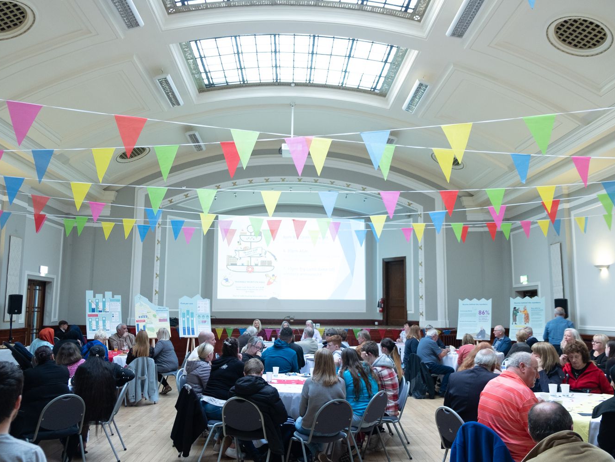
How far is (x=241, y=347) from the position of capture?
8302mm

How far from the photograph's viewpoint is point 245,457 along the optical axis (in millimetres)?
4855

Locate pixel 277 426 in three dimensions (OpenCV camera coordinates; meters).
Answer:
(-0.25, 1.60, 4.20)

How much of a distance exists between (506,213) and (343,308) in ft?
16.8

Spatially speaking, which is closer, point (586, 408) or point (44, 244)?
point (586, 408)

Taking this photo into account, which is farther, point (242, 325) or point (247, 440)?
point (242, 325)

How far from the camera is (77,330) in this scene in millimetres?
7290

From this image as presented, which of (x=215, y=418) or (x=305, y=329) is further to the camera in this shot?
(x=305, y=329)

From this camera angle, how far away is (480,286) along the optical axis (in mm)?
12947

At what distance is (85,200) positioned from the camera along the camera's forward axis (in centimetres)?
1247

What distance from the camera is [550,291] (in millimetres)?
10616

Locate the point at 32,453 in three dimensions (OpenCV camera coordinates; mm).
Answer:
(-959, 776, 1796)

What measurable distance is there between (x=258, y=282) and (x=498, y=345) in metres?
7.67

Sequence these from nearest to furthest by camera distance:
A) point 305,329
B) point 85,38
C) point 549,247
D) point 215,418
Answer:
point 215,418 < point 85,38 < point 305,329 < point 549,247

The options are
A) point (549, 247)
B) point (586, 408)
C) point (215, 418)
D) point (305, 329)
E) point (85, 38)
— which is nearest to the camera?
point (586, 408)

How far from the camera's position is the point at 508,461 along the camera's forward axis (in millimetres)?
2474

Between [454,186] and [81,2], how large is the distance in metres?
9.33

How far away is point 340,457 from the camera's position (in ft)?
16.2

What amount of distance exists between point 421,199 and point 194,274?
6.25 meters

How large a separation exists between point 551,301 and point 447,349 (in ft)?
11.6

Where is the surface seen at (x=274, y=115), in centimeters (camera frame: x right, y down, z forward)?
(-69, -239, 1063)

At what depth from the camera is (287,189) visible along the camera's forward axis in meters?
13.8

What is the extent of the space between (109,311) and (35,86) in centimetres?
481
